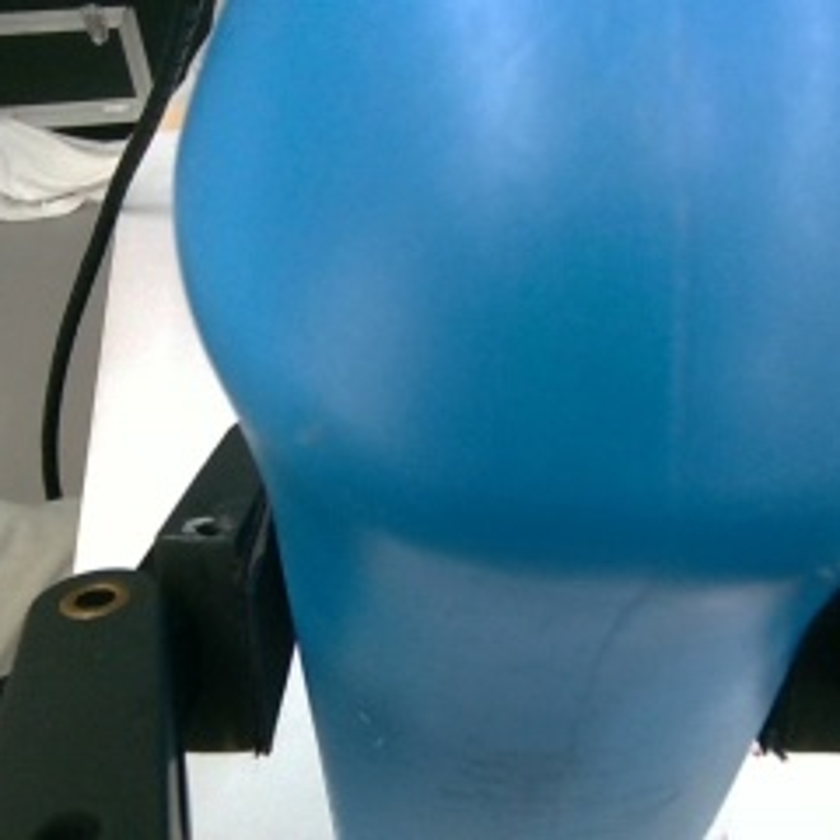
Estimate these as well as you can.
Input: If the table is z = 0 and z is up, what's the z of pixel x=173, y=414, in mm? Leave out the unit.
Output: 0
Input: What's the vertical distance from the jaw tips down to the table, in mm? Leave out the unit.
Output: 156
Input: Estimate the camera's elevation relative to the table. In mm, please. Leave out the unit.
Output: 240
